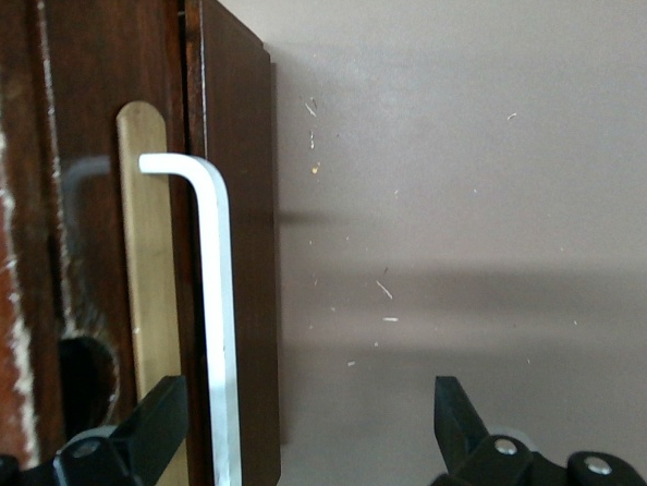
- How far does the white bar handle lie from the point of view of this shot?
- about 16.0 cm
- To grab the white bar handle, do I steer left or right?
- left
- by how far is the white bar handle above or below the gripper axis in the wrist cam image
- 7.9 cm up
